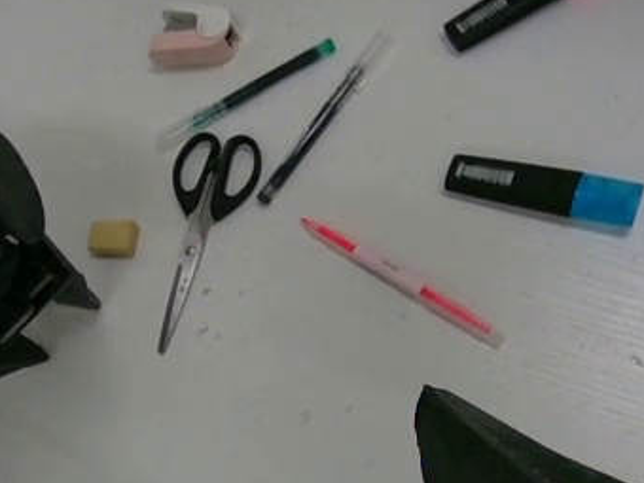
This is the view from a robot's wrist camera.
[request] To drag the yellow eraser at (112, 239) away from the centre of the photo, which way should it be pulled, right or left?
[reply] left
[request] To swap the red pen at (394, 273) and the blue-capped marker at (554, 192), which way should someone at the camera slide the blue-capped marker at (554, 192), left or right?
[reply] left
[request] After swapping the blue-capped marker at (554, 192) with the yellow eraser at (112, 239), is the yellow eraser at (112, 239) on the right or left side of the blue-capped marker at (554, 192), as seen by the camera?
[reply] right
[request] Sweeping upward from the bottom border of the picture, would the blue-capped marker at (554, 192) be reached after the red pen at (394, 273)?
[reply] yes
